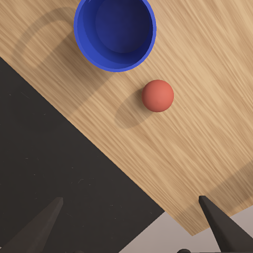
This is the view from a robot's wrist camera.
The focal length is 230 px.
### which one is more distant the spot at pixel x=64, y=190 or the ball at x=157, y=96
spot at pixel x=64, y=190

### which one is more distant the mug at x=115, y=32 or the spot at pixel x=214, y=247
spot at pixel x=214, y=247

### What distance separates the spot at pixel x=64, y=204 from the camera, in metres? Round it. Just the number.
0.43

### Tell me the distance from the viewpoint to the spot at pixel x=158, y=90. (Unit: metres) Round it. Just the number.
0.28

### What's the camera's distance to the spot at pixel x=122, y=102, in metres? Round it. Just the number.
0.34

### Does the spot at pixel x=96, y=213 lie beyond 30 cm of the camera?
Yes.

